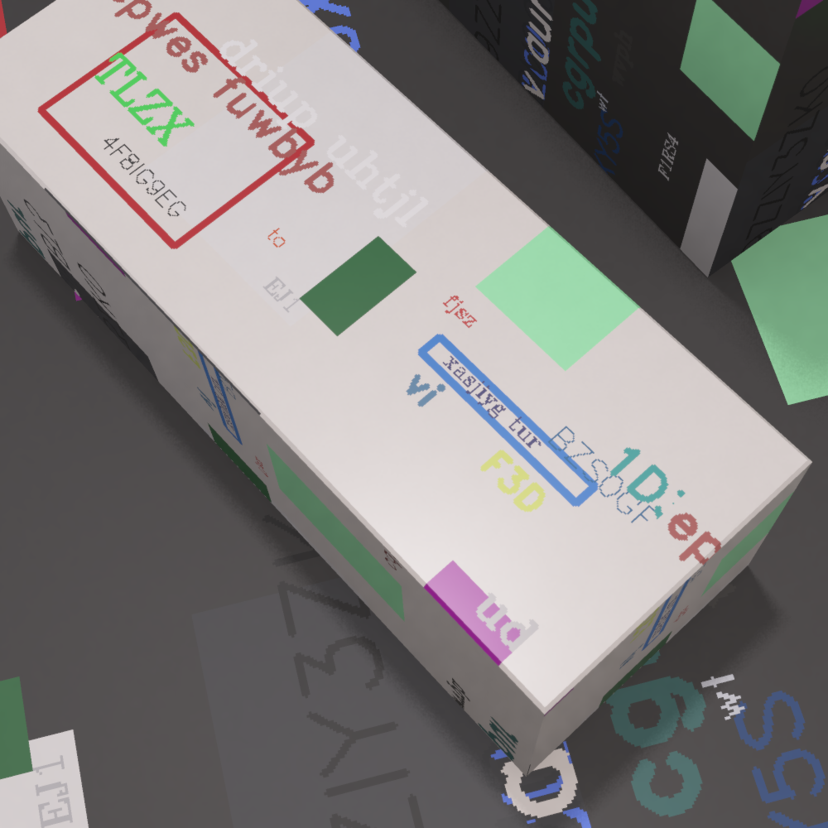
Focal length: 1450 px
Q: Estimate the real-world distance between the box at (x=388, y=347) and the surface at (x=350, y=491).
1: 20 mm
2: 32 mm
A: 2
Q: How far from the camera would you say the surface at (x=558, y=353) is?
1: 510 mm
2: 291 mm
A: 2
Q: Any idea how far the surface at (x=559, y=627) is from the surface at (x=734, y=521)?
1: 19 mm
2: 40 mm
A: 2
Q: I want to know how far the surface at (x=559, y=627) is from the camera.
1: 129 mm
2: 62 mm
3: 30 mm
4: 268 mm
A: 4
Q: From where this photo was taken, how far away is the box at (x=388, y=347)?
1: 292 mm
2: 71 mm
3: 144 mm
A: 1
